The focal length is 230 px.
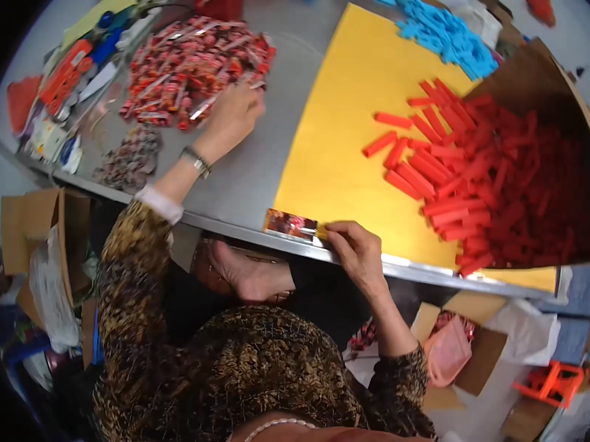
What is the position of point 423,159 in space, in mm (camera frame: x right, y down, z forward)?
(253, -124, 389)

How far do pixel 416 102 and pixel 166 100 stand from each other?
0.543 m

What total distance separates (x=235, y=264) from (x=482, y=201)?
0.540 metres

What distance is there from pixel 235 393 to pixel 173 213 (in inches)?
9.02

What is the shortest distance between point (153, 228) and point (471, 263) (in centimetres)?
56.5

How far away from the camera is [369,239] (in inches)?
11.86

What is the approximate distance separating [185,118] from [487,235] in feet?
2.207

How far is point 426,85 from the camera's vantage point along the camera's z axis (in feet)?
1.408

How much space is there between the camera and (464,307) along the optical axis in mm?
643

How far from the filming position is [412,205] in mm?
396

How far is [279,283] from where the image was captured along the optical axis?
485 mm

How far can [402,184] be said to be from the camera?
0.383 m

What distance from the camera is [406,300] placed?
2.281 ft

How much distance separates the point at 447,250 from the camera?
0.385m

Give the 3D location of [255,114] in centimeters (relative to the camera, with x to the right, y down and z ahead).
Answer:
(-6.3, -16.3, 32.0)

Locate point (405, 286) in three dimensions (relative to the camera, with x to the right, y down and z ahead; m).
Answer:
(0.374, 0.227, 0.689)

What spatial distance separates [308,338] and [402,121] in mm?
461

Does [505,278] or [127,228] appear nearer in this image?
[127,228]

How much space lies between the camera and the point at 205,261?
1.713ft
